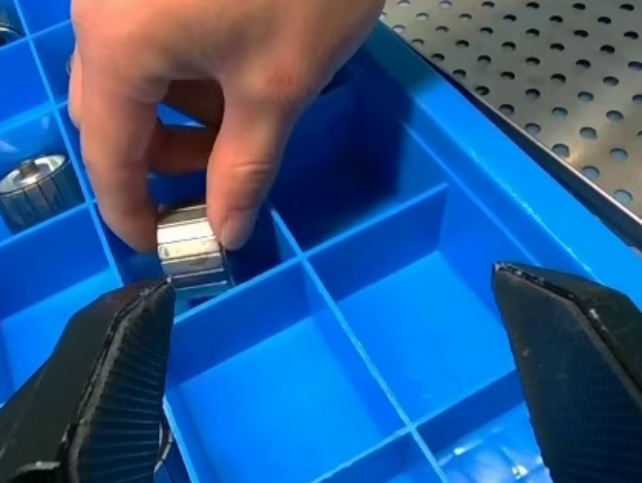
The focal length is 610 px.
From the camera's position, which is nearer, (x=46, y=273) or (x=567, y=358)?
(x=567, y=358)

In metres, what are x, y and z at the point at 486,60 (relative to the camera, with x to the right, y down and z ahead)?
(0.080, -0.088, 0.295)

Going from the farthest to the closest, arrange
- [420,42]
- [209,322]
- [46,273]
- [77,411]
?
[420,42] → [46,273] → [209,322] → [77,411]

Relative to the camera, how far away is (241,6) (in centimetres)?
14.0

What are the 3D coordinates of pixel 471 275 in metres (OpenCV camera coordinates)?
(0.048, 0.011, 0.199)

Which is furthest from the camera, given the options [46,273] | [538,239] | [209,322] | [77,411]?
[46,273]

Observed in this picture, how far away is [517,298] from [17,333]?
0.576 feet

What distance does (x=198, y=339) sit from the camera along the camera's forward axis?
182 millimetres

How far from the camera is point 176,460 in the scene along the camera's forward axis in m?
0.158

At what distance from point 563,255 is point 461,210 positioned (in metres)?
0.040

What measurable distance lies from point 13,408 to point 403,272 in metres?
0.155

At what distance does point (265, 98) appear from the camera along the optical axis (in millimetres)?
154

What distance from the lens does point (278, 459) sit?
0.179m

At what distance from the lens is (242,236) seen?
0.610 feet

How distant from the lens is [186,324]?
0.174 m

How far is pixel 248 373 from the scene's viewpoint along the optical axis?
194mm

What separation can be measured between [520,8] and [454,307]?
19.1 cm

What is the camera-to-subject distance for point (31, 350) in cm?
20.4

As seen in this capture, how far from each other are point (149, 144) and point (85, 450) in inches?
4.79

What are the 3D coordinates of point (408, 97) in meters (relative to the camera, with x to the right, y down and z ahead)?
(0.027, -0.044, 0.186)

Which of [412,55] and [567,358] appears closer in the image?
[567,358]

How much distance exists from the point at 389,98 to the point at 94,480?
156 mm

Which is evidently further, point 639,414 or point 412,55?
point 412,55
